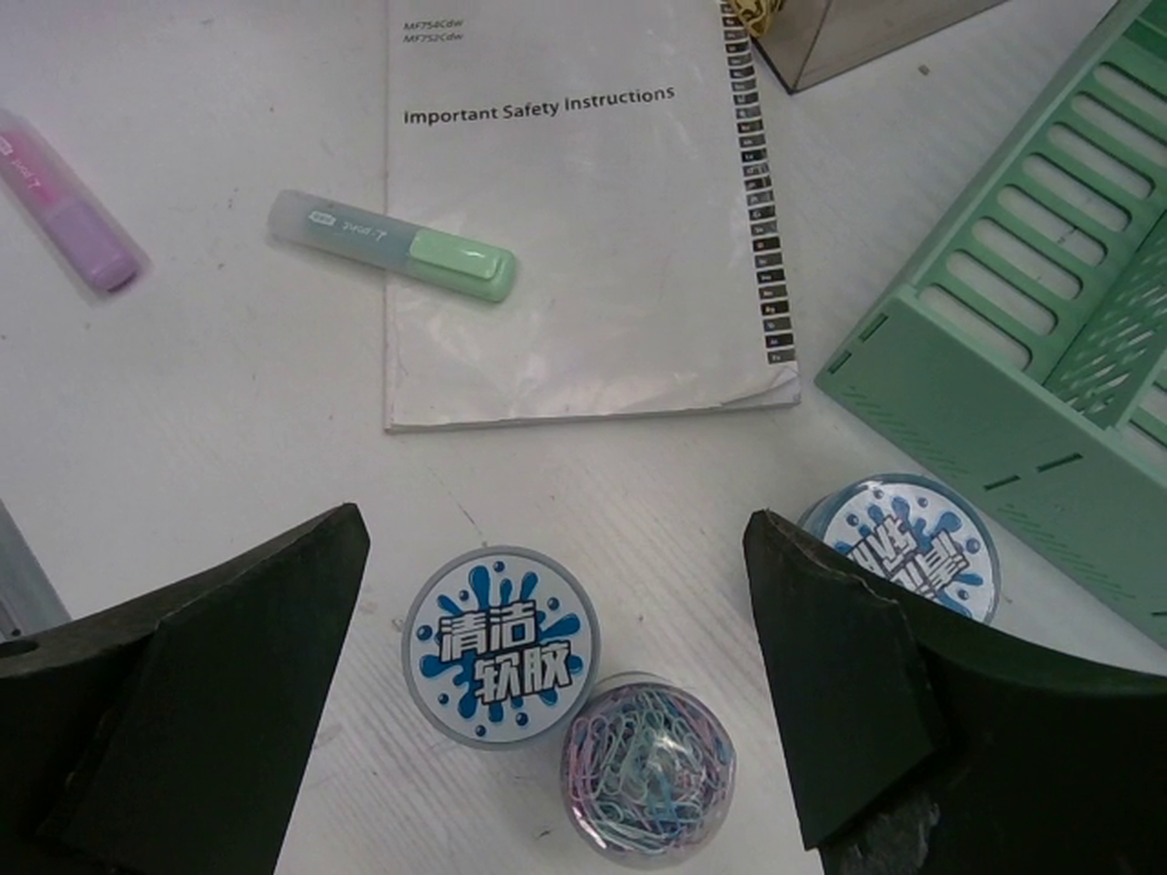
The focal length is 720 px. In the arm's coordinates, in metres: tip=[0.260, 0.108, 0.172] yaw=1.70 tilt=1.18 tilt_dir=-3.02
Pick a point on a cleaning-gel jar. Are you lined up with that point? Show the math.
Cleaning-gel jar: at (498, 648)
Where the gripper would land if lowered straight down: (557, 577)
Error right in the image ≈ -0.018 m
Error up in the image ≈ -0.023 m
Image right, in the arm's axes = (cos(yaw), sin(yaw)) = (cos(1.70), sin(1.70)) = (-0.129, 0.992)
Image up, in the arm's axes = (-sin(yaw), cos(yaw)) = (-0.992, -0.129)
Move = error right · image right + error up · image up = -0.018 · (-0.129, 0.992) + (-0.023) · (-0.992, -0.129) = (0.025, -0.015) m
New position = tip + move = (0.260, 0.108) + (0.025, -0.015) = (0.285, 0.093) m
Length of the move = √(0.025² + (-0.015)²) = 0.029 m
Lined up (within 0.02 m)? 0.029 ≥ 0.02, so no
